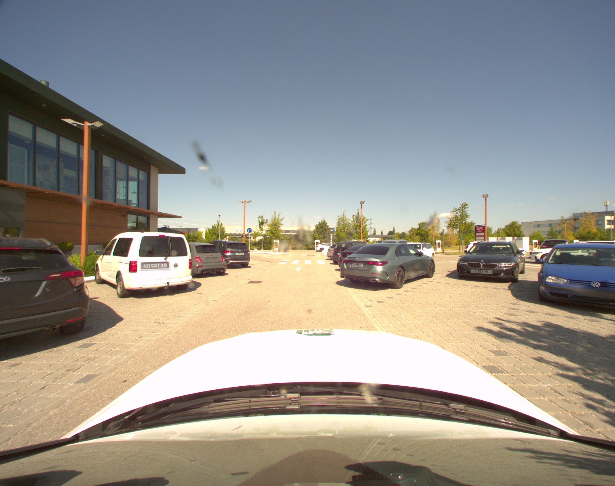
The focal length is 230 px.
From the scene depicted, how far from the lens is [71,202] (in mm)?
15052

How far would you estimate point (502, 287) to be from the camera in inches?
293

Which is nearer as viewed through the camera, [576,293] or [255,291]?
[576,293]

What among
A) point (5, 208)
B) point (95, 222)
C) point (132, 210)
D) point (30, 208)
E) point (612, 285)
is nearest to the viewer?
point (612, 285)

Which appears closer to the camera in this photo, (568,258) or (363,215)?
(568,258)

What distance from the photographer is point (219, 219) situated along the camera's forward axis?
3948cm

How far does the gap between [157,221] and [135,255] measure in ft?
68.3

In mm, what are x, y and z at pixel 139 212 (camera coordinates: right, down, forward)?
(-15647, -2590, 20869)

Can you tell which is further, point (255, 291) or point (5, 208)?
point (5, 208)

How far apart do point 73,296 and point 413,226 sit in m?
67.7

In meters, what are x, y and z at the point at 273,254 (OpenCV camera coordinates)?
(-4.28, 1.47, 25.58)

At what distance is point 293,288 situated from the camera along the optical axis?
7662 mm

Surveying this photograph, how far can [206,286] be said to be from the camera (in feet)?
26.6

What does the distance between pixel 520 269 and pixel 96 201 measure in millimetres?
23242

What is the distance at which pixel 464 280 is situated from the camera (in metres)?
8.93

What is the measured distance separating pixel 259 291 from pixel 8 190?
13944 millimetres

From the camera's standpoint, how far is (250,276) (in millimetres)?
10653

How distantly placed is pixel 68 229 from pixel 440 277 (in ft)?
71.5

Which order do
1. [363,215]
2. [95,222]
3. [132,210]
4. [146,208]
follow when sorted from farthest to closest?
[363,215] > [146,208] > [132,210] > [95,222]

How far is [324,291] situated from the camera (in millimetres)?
7233

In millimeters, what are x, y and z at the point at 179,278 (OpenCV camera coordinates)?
(-3885, 1056, 6728)

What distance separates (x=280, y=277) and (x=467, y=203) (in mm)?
28025

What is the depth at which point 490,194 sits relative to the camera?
2226cm
